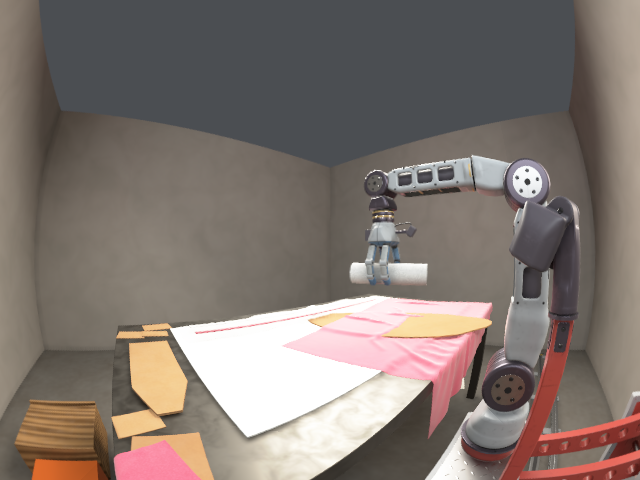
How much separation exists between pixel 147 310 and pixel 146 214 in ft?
3.443

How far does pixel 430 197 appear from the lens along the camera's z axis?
286.2 centimetres

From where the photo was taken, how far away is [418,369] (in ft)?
2.059

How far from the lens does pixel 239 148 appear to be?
3027 mm

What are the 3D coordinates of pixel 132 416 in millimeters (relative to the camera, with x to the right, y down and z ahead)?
(-393, 370, 312)

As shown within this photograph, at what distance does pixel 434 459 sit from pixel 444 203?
8.694ft

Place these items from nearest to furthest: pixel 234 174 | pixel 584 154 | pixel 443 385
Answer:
pixel 443 385
pixel 584 154
pixel 234 174

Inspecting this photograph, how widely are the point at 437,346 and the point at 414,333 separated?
0.505 ft

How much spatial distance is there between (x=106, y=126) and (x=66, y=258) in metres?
1.493

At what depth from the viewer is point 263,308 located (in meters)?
3.190

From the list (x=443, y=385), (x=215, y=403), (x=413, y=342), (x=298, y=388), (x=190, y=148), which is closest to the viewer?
(x=215, y=403)

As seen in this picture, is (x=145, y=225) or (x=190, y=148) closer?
(x=145, y=225)

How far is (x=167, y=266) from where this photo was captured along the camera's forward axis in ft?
7.742

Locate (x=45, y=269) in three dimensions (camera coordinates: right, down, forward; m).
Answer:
(-2.776, 0.298, 1.343)

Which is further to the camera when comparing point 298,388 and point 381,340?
point 381,340

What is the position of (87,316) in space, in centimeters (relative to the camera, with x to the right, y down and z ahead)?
(-241.6, 79.5, 165.1)

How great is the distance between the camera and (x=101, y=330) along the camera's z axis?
1743 millimetres

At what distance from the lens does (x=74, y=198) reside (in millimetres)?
1610

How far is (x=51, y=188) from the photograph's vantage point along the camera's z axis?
139.7 cm

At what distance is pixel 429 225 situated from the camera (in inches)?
112.91

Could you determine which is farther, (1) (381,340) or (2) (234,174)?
(2) (234,174)

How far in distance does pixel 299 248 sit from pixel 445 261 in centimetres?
206.8

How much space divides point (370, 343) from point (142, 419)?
793 millimetres
